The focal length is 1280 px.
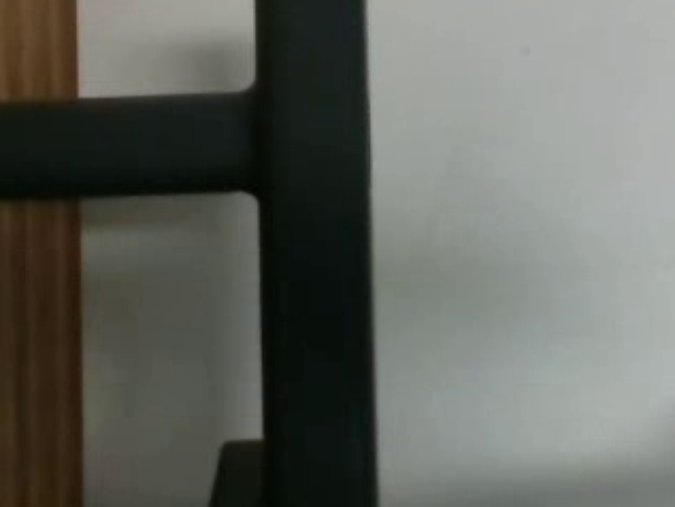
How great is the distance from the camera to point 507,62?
213 mm

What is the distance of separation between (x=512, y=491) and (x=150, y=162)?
0.084 metres

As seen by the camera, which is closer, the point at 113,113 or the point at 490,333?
the point at 113,113

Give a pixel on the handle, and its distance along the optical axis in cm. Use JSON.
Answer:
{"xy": [311, 271], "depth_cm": 14.7}

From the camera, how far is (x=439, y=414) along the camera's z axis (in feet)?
0.682

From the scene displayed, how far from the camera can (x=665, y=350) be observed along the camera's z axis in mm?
205

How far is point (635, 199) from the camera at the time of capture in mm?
208

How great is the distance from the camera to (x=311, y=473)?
14.2 centimetres

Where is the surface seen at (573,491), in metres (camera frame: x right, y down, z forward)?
(0.038, 0.038, 0.204)

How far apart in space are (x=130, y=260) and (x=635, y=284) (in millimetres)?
84

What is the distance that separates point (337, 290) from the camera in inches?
5.78

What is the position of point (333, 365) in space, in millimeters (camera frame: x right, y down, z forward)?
(0, 13, 145)

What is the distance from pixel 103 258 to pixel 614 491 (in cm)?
9.3

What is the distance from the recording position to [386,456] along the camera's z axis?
20.8cm

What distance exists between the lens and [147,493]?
0.709 feet

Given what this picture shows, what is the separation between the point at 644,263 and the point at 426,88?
1.79 inches

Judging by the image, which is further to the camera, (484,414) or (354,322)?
(484,414)
